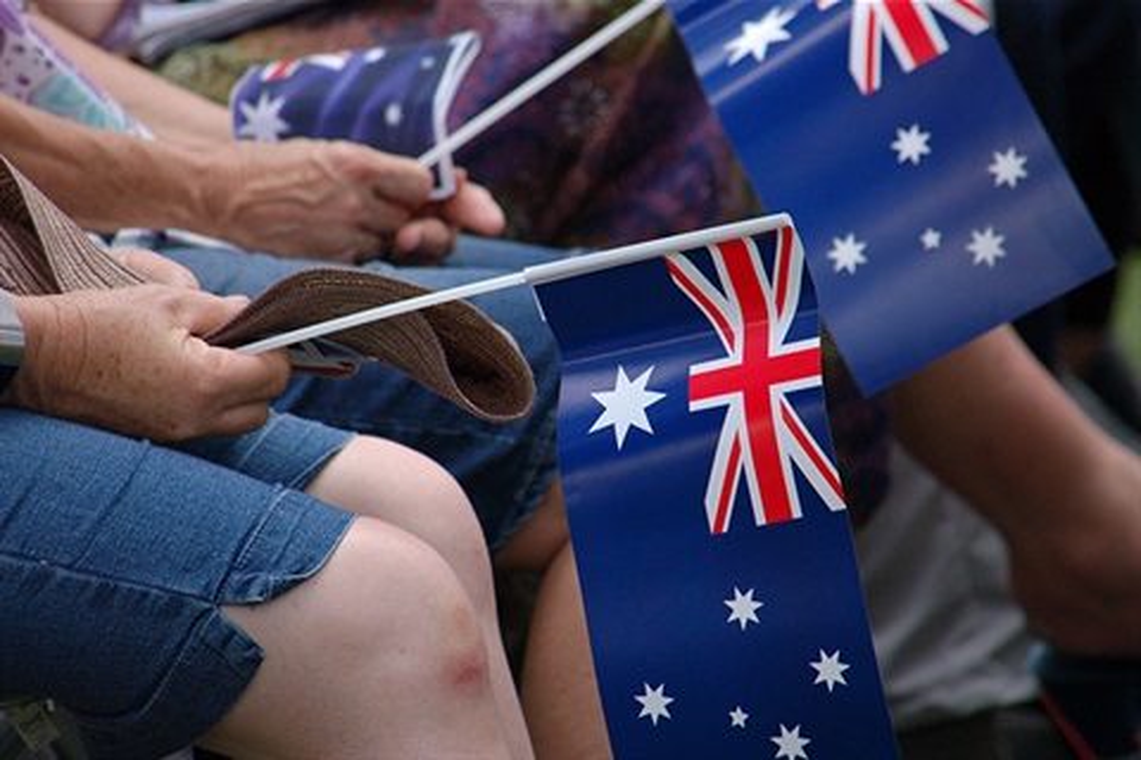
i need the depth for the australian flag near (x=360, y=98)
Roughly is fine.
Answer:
1.8 m
